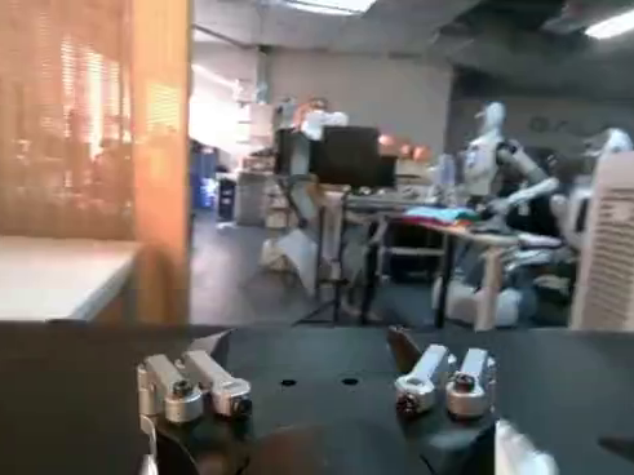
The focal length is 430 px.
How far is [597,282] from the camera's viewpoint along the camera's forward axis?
155.8 cm

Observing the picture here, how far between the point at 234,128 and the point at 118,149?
229.18 inches

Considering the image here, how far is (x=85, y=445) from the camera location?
1.129 ft

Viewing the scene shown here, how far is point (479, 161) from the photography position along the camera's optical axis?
10.086 ft

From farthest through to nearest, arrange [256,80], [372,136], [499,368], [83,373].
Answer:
1. [256,80]
2. [372,136]
3. [499,368]
4. [83,373]

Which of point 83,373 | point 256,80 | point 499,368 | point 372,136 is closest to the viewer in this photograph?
point 83,373

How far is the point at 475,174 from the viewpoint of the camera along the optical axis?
3.100 metres

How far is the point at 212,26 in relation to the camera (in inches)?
247.88

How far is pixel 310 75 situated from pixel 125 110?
6.003m

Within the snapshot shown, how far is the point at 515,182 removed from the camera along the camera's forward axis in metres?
3.004

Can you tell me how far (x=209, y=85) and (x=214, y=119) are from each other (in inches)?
20.11

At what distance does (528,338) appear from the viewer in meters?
0.663

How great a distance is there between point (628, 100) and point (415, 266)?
505.2 centimetres

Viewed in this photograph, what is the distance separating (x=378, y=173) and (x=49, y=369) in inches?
82.82

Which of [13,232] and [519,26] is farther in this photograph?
[519,26]

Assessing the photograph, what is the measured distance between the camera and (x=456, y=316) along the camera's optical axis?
2.966 metres

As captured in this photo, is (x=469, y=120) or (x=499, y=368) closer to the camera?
(x=499, y=368)

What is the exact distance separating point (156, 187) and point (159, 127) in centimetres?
15.7

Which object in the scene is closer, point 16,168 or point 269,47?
point 16,168

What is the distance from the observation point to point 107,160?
124.3cm

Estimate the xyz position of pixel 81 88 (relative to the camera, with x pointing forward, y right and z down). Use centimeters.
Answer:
(118.9, -68.2, -43.3)

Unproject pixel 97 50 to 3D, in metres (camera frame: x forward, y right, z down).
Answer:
(1.180, -0.631, -0.536)

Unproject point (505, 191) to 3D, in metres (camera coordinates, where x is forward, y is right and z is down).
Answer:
(3.073, 1.316, -0.322)
